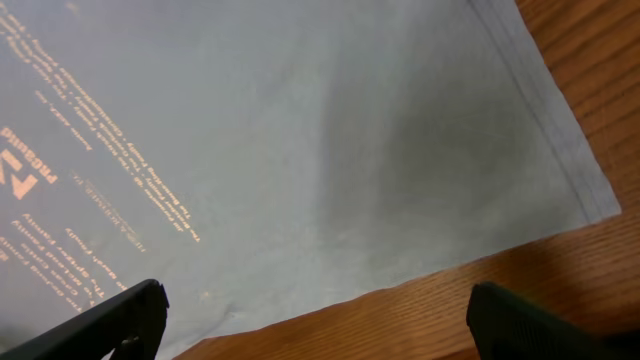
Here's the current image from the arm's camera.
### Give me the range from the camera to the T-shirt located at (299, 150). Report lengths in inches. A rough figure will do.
Somewhere near 8 in.

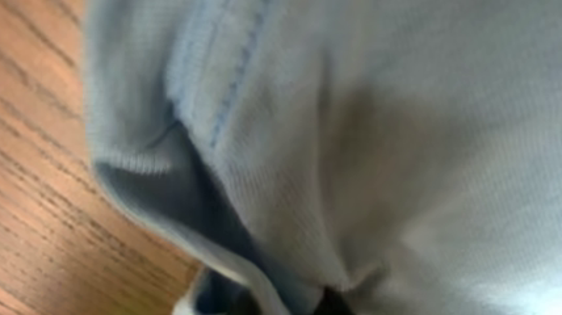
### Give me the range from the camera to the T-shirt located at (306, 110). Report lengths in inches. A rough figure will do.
Somewhere near 3 in.

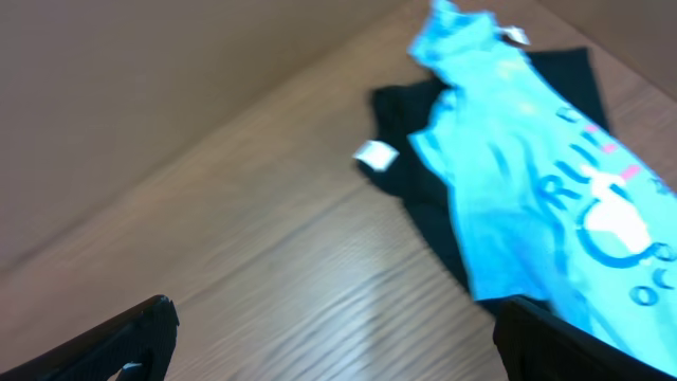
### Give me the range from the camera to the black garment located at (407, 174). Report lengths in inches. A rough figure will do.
Somewhere near 13 in.

